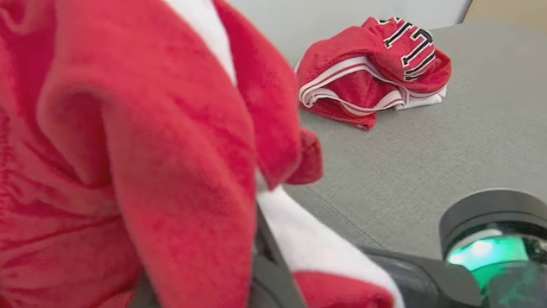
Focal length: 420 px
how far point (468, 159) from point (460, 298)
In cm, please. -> Roughly 44 cm in a straight line.
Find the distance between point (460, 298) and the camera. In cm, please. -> 14 cm from the camera.
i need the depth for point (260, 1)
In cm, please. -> Maybe 94 cm.
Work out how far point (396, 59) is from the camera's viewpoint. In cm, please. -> Maybe 54 cm.
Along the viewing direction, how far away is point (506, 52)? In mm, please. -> The depth is 824 mm.
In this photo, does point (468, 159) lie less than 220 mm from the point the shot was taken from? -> No.
